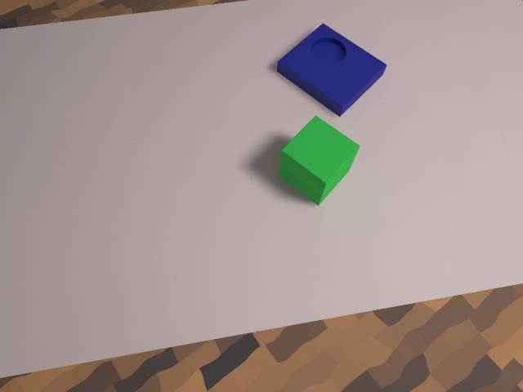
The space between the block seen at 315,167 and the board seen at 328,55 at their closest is 3.3 cm.
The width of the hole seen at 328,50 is 2.7 cm.
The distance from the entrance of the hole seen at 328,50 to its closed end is 0.5 cm.
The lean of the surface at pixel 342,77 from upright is 90°.
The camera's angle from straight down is 24°.
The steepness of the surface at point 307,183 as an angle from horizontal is 90°.
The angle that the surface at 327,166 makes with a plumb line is 90°.
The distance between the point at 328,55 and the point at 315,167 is 12.0 cm.
